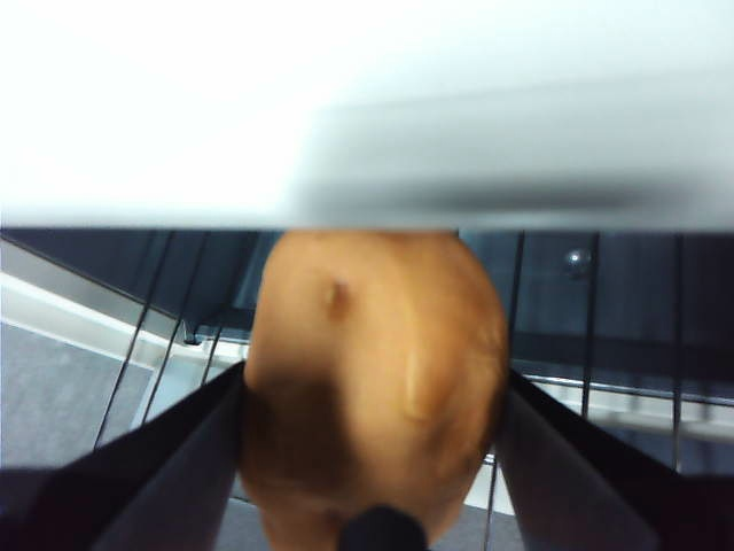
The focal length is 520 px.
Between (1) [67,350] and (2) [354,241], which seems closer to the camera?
(2) [354,241]

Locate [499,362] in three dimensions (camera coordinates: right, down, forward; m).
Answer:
(0.026, 0.018, 0.107)

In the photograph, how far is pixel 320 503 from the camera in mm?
100

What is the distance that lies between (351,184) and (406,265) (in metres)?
0.034

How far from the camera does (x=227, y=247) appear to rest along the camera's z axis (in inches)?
10.09

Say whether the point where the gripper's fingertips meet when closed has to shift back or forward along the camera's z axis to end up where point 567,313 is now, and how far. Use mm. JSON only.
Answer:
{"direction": "forward", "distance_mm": 76}

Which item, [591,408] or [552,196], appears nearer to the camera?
[552,196]

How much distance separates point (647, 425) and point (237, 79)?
0.180 m

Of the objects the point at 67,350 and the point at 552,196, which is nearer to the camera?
the point at 552,196

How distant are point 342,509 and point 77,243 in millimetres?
156

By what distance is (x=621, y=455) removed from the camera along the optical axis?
0.288 ft

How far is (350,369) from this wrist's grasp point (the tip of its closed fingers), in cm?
3.8

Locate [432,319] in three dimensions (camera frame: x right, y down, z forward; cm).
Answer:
(1.1, 0.9, 9.7)

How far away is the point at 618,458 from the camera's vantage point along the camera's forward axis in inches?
3.40

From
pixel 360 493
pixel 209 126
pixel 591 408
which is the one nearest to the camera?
pixel 209 126

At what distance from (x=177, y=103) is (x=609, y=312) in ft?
0.596

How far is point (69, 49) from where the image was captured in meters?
0.071

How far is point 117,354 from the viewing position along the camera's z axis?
243mm

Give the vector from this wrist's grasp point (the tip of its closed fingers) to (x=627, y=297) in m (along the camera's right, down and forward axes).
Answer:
(0.098, -0.017, 0.069)

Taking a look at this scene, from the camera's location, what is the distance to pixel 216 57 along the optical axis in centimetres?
6.5

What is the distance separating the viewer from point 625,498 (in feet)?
0.245

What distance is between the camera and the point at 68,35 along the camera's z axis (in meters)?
0.070

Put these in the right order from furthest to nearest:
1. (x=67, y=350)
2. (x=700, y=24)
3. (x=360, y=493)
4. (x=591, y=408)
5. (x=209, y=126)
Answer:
(x=67, y=350) → (x=591, y=408) → (x=360, y=493) → (x=209, y=126) → (x=700, y=24)

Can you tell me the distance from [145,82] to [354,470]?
73 millimetres

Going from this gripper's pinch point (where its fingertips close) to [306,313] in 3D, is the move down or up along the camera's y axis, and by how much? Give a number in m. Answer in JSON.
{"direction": "up", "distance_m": 0.018}

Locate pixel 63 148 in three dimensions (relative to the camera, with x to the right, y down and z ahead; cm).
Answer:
(-4.8, -1.9, 8.0)

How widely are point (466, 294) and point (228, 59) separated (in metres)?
0.060
